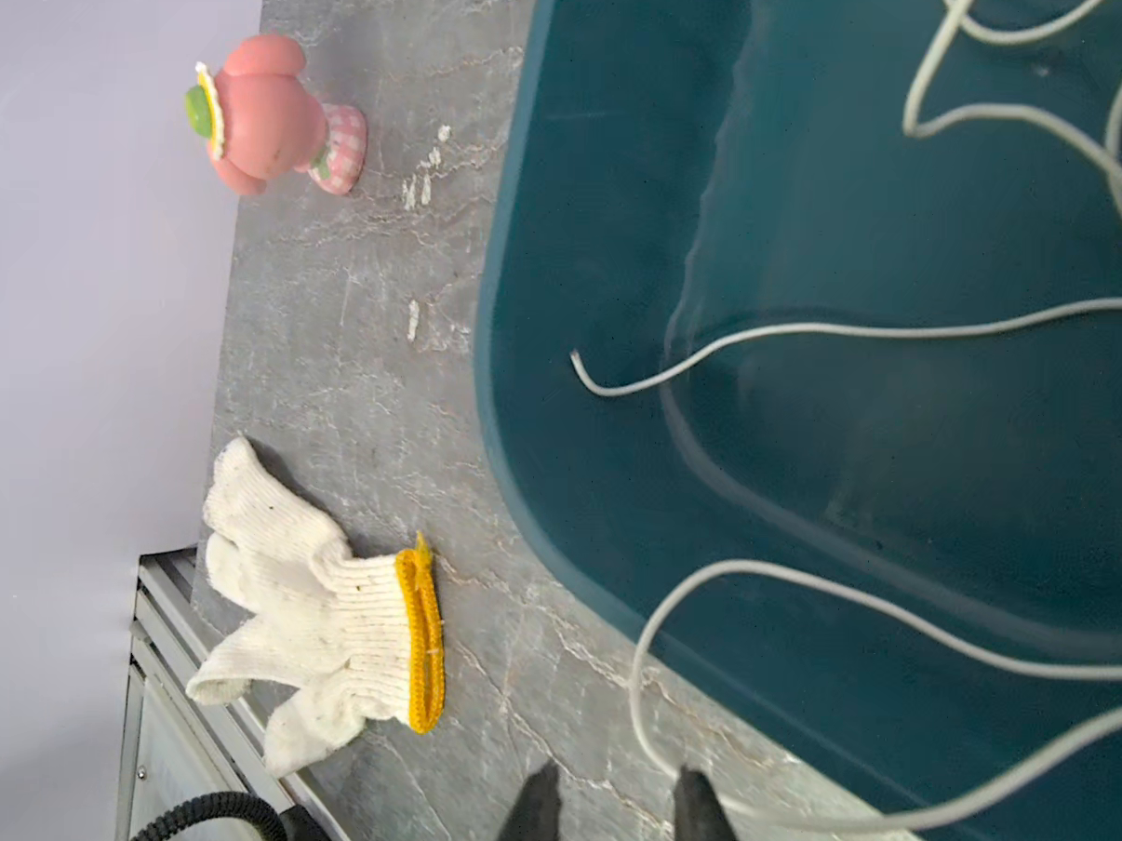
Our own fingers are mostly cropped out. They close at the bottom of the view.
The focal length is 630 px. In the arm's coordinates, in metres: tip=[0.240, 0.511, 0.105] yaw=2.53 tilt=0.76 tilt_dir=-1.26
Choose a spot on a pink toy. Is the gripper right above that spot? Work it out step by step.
Pink toy: pixel (266, 127)
Where the gripper would land: (808, 642)
Error right in the picture ≈ -0.194 m
Error up in the picture ≈ 0.160 m
Picture right, in the arm's axes = (cos(yaw), sin(yaw)) = (cos(2.53), sin(2.53)) = (-0.819, 0.574)
Picture up, in the arm's axes = (-sin(yaw), cos(yaw)) = (-0.574, -0.819)
Move = error right × picture right + error up × picture up = -0.194 × (-0.819, 0.574) + 0.160 × (-0.574, -0.819) = (0.067, -0.242) m
Goal = tip + move = (0.240, 0.511) + (0.067, -0.242) = (0.307, 0.269) m
Length of the move = √(0.067² + (-0.242)²) = 0.251 m
Lined up (within 0.02 m)? 0.251 ≥ 0.02, so no
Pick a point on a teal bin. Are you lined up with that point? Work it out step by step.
Teal bin: pixel (1048, 484)
Where the gripper would land: (808, 642)
Error right in the picture ≈ 0.052 m
Error up in the picture ≈ 0.041 m
Picture right, in the arm's axes = (cos(yaw), sin(yaw)) = (cos(2.53), sin(2.53)) = (-0.819, 0.574)
Picture up, in the arm's axes = (-sin(yaw), cos(yaw)) = (-0.574, -0.819)
Move = error right × picture right + error up × picture up = 0.052 × (-0.819, 0.574) + 0.041 × (-0.574, -0.819) = (-0.066, -0.004) m
Goal = tip + move = (0.240, 0.511) + (-0.066, -0.004) = (0.174, 0.507) m
Length of the move = √((-0.066)² + (-0.004)²) = 0.066 m
Lined up (within 0.02 m)? 0.066 ≥ 0.02, so no
